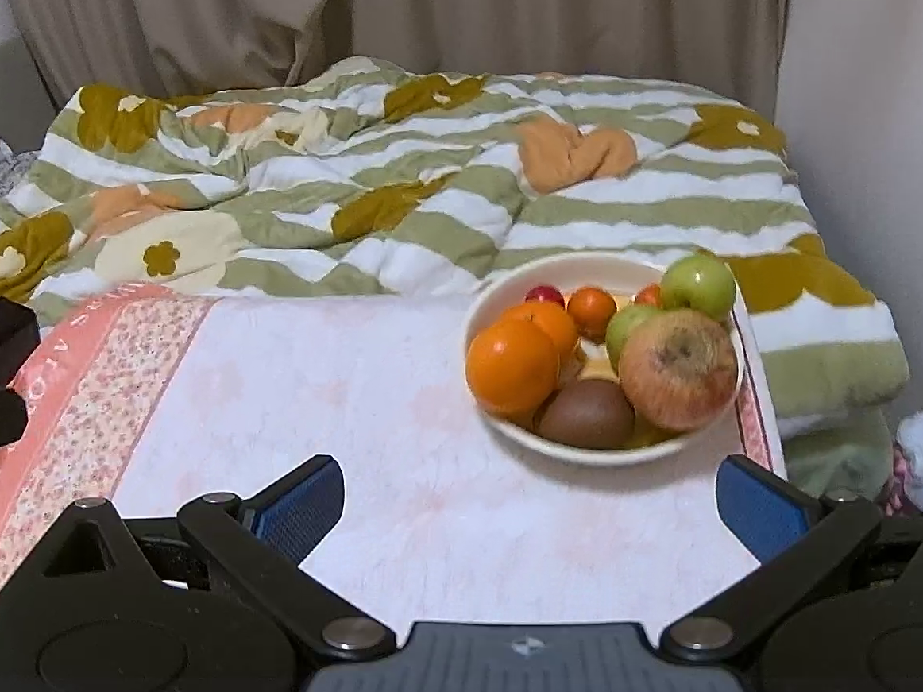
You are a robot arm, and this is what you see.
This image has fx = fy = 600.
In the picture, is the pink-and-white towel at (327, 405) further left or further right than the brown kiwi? left
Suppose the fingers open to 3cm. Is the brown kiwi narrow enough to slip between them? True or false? false
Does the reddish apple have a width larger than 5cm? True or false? true
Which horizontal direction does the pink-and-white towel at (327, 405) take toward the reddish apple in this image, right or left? right
